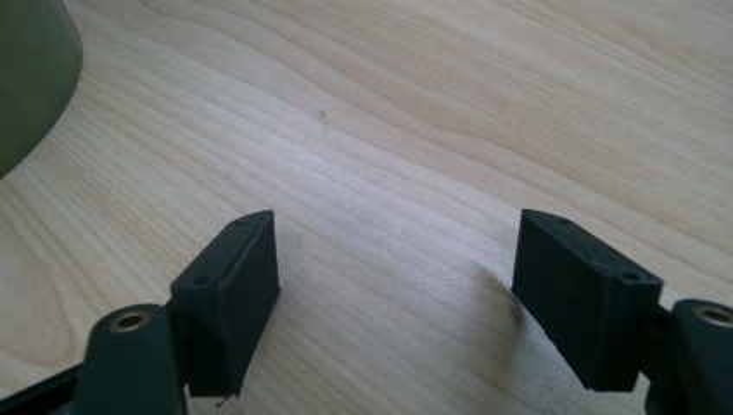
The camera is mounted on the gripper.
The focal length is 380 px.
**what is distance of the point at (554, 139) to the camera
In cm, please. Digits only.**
14

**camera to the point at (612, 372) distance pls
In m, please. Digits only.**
0.07

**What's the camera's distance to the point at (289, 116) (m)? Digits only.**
0.14

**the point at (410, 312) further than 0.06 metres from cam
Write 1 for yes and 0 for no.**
1

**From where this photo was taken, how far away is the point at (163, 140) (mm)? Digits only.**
130

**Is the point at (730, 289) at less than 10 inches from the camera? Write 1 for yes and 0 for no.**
1

